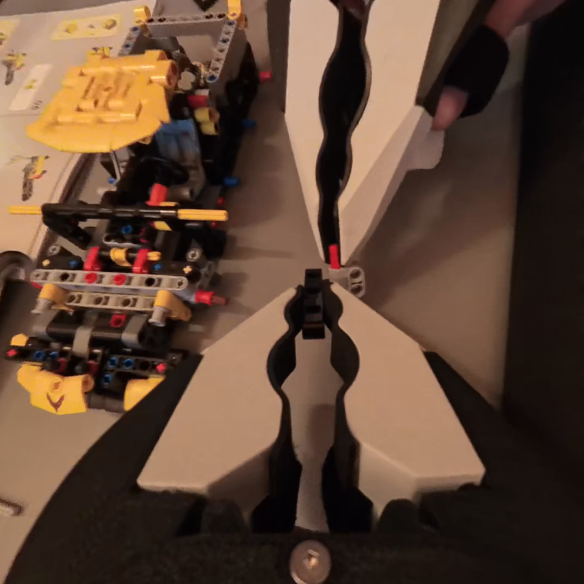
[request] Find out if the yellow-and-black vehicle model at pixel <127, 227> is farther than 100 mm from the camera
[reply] yes
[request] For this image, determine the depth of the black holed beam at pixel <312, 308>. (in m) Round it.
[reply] 0.13 m
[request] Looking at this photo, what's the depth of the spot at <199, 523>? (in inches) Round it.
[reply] 2 in
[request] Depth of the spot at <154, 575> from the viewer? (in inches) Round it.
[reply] 2 in
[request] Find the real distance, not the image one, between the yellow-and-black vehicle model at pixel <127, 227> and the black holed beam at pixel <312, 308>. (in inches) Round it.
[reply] 4 in
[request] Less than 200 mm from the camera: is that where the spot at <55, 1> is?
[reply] no
